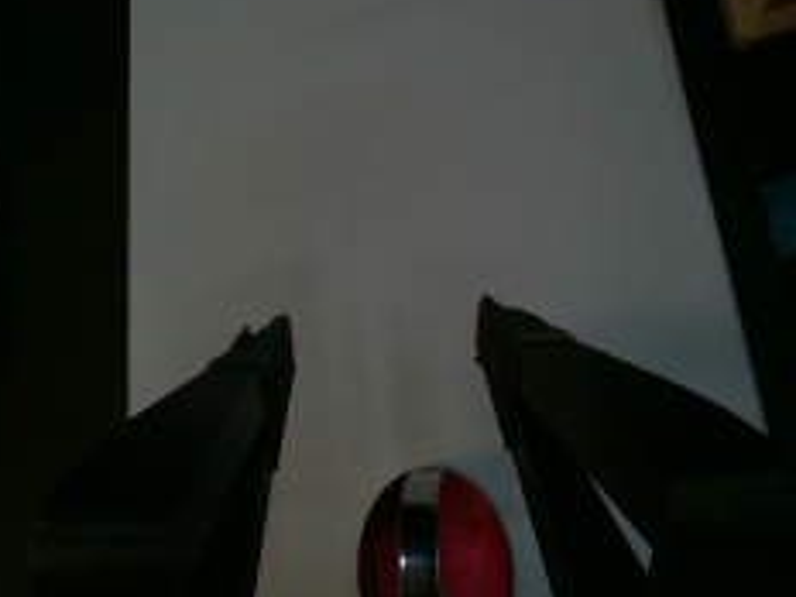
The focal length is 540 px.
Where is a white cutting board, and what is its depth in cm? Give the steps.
Pixel: (368, 121)
Edge pixels: (132, 274), (725, 274)
Size in pixels = 725 − 132 = 593 px
Real size ≈ 25.6 cm
Depth = focal length × real size ÷ size in pixels = 540 × 25.6 ÷ 593 = 23.3 cm
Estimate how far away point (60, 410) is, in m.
0.26
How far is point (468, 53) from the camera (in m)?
0.24
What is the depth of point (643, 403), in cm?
8.8
